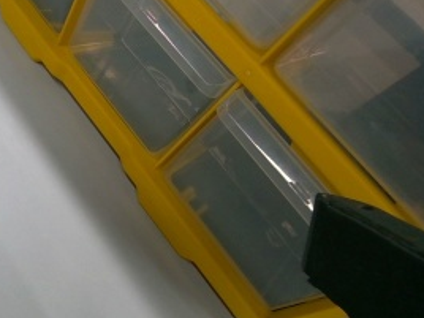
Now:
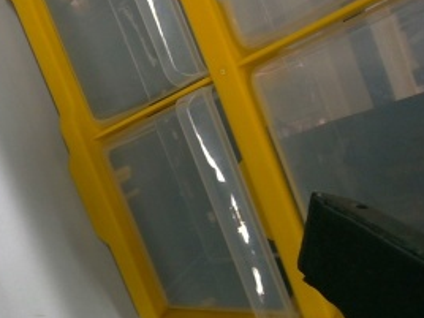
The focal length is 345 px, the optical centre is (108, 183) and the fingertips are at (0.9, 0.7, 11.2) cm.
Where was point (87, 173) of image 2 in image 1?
[156, 200]
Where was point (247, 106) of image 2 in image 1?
[281, 94]
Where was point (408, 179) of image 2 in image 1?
out of view
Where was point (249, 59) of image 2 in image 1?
[267, 55]
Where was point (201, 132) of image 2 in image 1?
[247, 128]
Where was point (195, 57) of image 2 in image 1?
[221, 69]
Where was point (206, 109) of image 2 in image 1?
[245, 109]
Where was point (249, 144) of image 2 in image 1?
[297, 130]
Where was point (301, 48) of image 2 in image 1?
[312, 32]
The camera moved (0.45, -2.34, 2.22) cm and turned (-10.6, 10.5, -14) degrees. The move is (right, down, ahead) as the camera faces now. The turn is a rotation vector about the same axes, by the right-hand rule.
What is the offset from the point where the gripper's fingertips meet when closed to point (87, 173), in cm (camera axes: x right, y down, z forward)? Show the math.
Same point in image 1: (156, 200)
Lens distortion: small
Corrected for the turn = (156, 200) rotated by (10.6, -10.5, 14) degrees = (95, 140)
Disparity in y = 140 − 173 = -33 px
Pixels from centre = 140 − 183 = -43 px
Depth = (focal length × move down − pixels from centre × move ahead) / disparity = (345 × (-2.34) − (-43) × 2.22) / (-33) = (-807.3 − (-95.46)) / (-33) = -711.84 / (-33) = 21.6 cm
Right of the camera = (x − centre x) × depth / focal length = (87 − 108) × 21.6 / 345 = -1.3 cm
Down from the camera = (y − centre y) × depth / focal length = (173 − 183) × 21.6 / 345 = -0.6 cm
Offset = (right, down, depth) − fingertips = (-1.3, -0.6, 21.6) − (0.9, 0.7, 11.2) = (-2.2, -1.3, 10.4) cm
Would closing now pinch that exact spot? no
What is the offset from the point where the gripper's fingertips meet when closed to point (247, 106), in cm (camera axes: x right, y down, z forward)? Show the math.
Same point in image 1: (281, 94)
Lens distortion: small
Corrected for the turn = (281, 94) rotated by (10.6, -10.5, 14) degrees = (238, 70)
Disparity in y = 70 − 106 = -36 px
Pixels from centre = 70 − 183 = -113 px
Depth = (focal length × move down − pixels from centre × move ahead) / disparity = (345 × (-2.34) − (-113) × 2.22) / (-36) = (-807.3 − (-250.86)) / (-36) = -556.44 / (-36) = 15.5 cm
Right of the camera = (x − centre x) × depth / focal length = (247 − 108) × 15.5 / 345 = 6.2 cm
Down from the camera = (y − centre y) × depth / focal length = (106 − 183) × 15.5 / 345 = -3.5 cm
Offset = (right, down, depth) − fingertips = (6.2, -3.5, 15.5) − (0.9, 0.7, 11.2) = (5.3, -4.2, 4.3) cm
Would closing now pinch that exact spot? no
